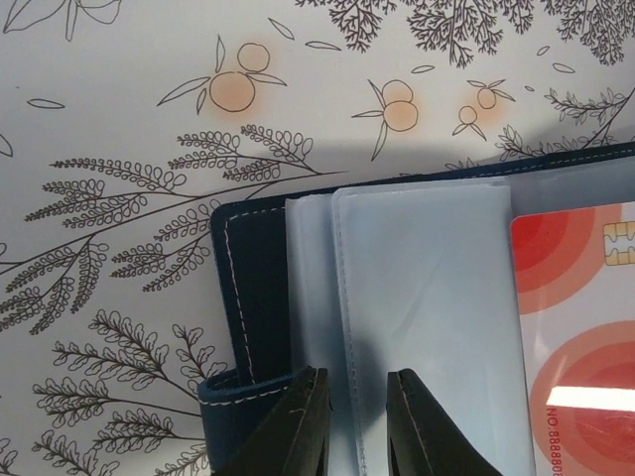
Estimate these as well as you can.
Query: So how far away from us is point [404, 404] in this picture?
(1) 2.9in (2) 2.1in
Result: 1
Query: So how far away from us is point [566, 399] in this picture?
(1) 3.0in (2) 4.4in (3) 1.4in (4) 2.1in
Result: 2
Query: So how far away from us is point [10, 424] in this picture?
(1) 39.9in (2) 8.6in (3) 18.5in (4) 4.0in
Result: 4
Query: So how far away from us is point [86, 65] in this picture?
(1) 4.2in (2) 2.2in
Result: 1
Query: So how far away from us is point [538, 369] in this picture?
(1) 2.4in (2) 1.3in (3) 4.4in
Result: 3
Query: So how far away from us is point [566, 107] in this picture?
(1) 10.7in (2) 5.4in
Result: 2
